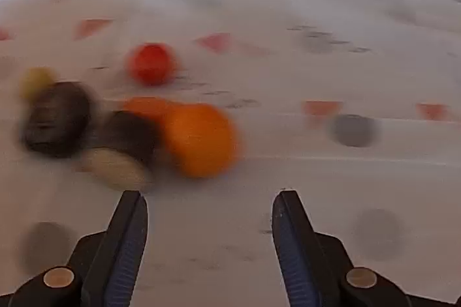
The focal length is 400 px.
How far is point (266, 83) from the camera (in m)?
0.266
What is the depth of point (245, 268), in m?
0.172
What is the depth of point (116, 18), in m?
0.320
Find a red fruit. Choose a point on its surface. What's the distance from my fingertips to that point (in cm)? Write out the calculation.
Where the fingertips would meet: pixel (212, 204), depth ≈ 12.9 cm
Red fruit: pixel (151, 64), depth ≈ 25.4 cm
Forward = object depth − fingertip depth = 25.4 − 12.9 = 12.5 cm
Right of the fingertips ≈ -3.8 cm
Down from the fingertips ≈ -5.6 cm
Distance = √(forward² + right² + down²) = √(12.5² + (-3.8)² + (-5.6)²) = 14.2 cm
